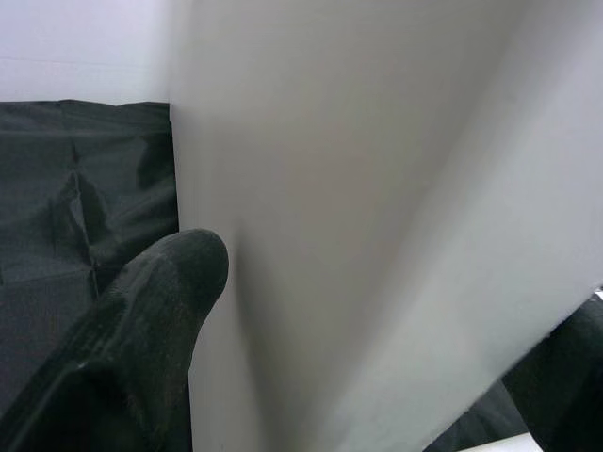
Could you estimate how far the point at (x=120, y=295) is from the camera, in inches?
Roughly 2.5 in from the viewpoint.
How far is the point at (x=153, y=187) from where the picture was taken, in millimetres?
Close to 401 mm.
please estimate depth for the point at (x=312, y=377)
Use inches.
I'd say 2.7 in.
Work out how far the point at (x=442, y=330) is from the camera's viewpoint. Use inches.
About 2.3 in.
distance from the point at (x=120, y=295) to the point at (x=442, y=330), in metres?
That's roughly 0.052 m.
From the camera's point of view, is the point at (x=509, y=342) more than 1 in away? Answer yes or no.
Yes
